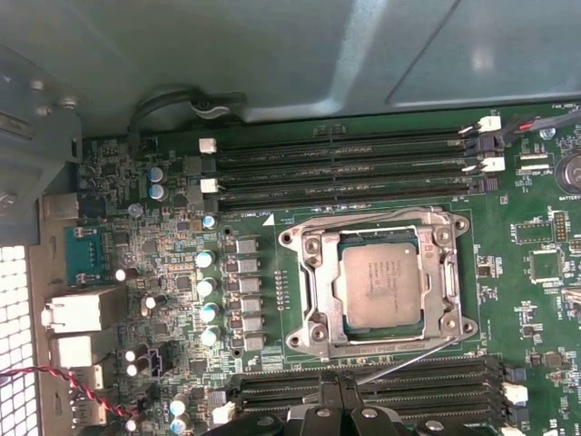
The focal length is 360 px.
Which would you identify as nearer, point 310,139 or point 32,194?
point 32,194

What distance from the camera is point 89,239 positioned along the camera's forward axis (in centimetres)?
19.2

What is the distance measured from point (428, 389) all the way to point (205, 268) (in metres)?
0.135

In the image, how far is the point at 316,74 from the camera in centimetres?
14.9

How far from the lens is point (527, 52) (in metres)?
0.136

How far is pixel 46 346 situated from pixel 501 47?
9.13 inches

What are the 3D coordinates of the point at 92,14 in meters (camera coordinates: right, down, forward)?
(-0.056, -0.059, 0.100)

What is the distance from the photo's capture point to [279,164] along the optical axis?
0.628ft

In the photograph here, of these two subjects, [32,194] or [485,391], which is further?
[485,391]

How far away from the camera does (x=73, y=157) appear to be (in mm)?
154

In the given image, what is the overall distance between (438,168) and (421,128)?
0.076 feet

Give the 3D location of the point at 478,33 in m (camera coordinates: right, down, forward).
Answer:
(0.064, -0.064, 0.120)

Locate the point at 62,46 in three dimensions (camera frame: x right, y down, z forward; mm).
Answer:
(-73, -56, 113)

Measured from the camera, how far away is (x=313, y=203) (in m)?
0.192

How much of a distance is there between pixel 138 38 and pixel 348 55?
73mm

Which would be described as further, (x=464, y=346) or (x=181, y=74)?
(x=464, y=346)

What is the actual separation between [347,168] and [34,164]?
13.9 centimetres

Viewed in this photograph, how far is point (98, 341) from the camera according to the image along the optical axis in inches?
6.89

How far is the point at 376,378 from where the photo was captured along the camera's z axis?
7.51 inches

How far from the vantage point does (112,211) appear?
194 mm

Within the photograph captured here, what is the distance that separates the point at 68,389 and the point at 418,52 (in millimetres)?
221
